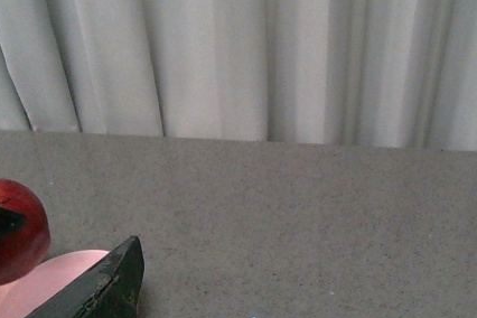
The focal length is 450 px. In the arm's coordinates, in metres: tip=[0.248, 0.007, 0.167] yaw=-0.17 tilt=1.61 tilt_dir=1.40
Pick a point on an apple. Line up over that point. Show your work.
Apple: at (12, 254)
Where the gripper would land: below the picture
Offset right in the picture ≈ -0.215 m
Offset up in the picture ≈ 0.179 m
Picture right, in the arm's axes = (cos(yaw), sin(yaw)) = (cos(-0.17), sin(-0.17)) = (0.986, -0.169)
Picture up, in the arm's axes = (-sin(yaw), cos(yaw)) = (0.169, 0.986)
Move = offset right · picture right + offset up · picture up = -0.215 · (0.986, -0.169) + 0.179 · (0.169, 0.986) = (-0.182, 0.213) m
New position = tip + move = (0.248, 0.007) + (-0.182, 0.213) = (0.066, 0.220) m
Length of the move = √((-0.182)² + 0.213²) = 0.280 m
Lined up before the move (within 0.02 m)? 0.280 ≥ 0.02, so no
